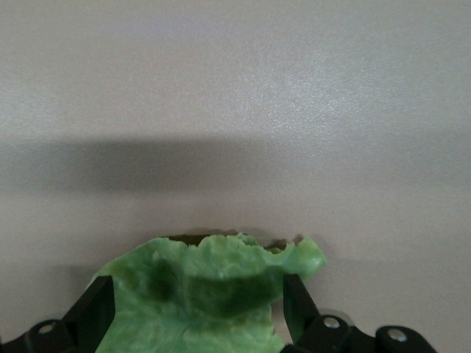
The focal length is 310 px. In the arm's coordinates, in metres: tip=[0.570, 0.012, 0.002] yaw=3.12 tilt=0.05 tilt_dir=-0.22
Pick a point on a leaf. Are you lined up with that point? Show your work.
Leaf: pixel (201, 295)
Where the gripper would land: (199, 281)
Error right in the picture ≈ 0.004 m
Error up in the picture ≈ 0.003 m
Picture right, in the arm's axes = (cos(yaw), sin(yaw)) = (cos(3.12), sin(3.12)) = (-1.000, 0.022)
Picture up, in the arm's axes = (-sin(yaw), cos(yaw)) = (-0.022, -1.000)
Move = error right × picture right + error up × picture up = 0.004 × (-1.000, 0.022) + 0.003 × (-0.022, -1.000) = (-0.004, -0.003) m
New position = tip + move = (0.570, 0.012) + (-0.004, -0.003) = (0.566, 0.009) m
Length of the move = √((-0.004)² + (-0.003)²) = 0.005 m
Lined up (within 0.02 m)? 0.005 < 0.02, so yes
